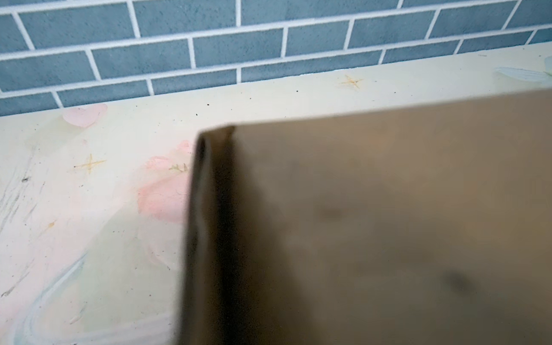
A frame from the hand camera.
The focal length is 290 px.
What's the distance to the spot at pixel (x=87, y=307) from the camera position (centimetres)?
I'd say 17.1 cm.
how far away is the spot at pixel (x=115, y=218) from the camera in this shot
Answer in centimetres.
22.8 cm, roughly.
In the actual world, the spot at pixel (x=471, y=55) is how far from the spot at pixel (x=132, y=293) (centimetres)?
Roughly 53.3 cm in a straight line.
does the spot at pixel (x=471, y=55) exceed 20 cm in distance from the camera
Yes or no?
yes
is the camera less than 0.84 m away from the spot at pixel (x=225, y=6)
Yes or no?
yes
